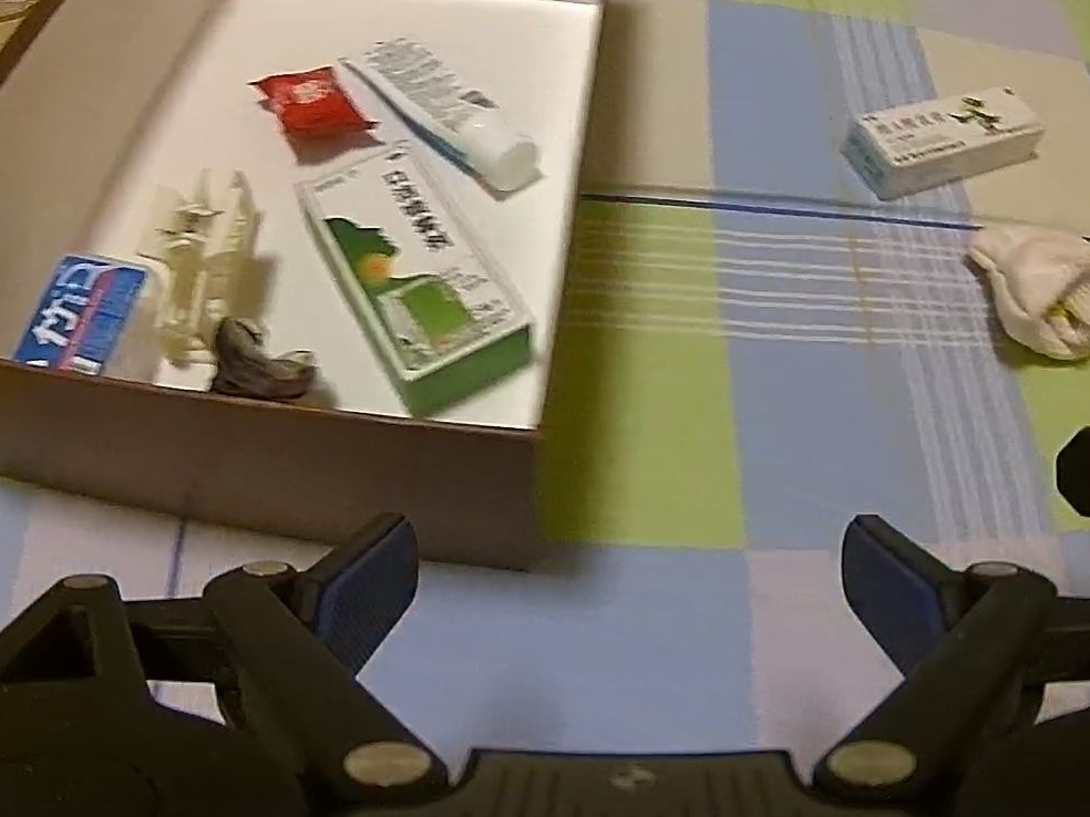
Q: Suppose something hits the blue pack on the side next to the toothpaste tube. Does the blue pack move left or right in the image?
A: left
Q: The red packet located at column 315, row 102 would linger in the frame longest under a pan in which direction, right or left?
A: left
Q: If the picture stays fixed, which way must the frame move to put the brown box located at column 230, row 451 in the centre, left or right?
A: left
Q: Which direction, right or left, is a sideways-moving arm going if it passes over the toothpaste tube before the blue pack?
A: left
